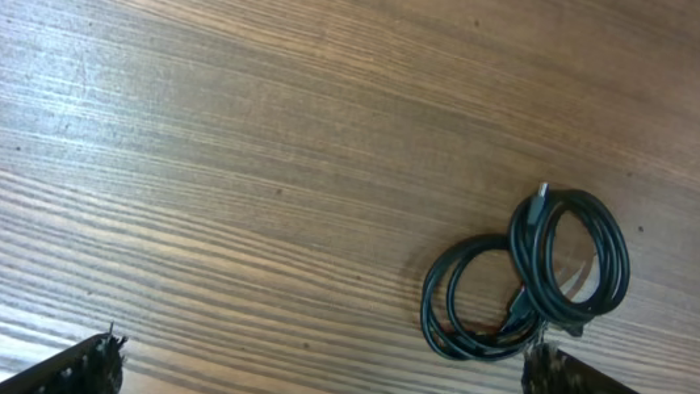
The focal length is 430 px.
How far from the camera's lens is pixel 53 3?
0.851 ft

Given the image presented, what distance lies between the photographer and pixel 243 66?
28.4cm

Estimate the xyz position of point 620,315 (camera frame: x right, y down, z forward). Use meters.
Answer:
(0.217, 0.096, 0.348)

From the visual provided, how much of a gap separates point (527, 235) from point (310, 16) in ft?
0.697

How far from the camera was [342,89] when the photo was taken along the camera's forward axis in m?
0.298

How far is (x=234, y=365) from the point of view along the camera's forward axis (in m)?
0.285

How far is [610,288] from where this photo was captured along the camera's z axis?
1.047 ft

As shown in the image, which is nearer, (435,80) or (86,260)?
(86,260)

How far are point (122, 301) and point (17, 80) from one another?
153mm

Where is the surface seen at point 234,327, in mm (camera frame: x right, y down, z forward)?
(-79, 89, 285)

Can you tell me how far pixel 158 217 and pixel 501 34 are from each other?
10.88 inches

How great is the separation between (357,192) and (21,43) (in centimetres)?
23.3

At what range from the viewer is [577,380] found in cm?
8.0

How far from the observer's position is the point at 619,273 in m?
0.319

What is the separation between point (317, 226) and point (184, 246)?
0.090m

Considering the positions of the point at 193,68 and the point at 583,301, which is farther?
the point at 583,301

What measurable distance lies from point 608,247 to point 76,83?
0.387 meters

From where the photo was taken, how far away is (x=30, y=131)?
25.7 cm

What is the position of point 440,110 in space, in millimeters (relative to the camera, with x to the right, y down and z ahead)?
(65, -62, 314)

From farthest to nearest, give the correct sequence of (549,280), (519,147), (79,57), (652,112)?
1. (652,112)
2. (519,147)
3. (549,280)
4. (79,57)

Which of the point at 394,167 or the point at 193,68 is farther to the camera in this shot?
the point at 394,167

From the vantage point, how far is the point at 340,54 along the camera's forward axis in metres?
0.298

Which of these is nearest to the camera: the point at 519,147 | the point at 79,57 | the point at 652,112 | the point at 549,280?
the point at 79,57
